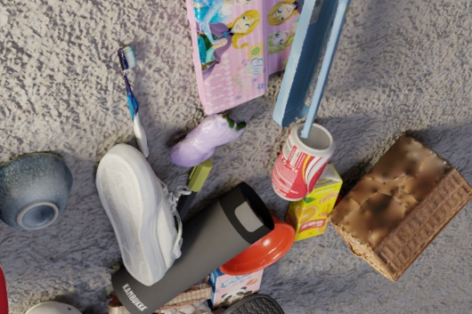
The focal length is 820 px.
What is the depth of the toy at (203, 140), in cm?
102.0
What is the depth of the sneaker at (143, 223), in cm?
105.3
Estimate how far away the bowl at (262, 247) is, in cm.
126.8
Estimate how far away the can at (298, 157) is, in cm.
112.5
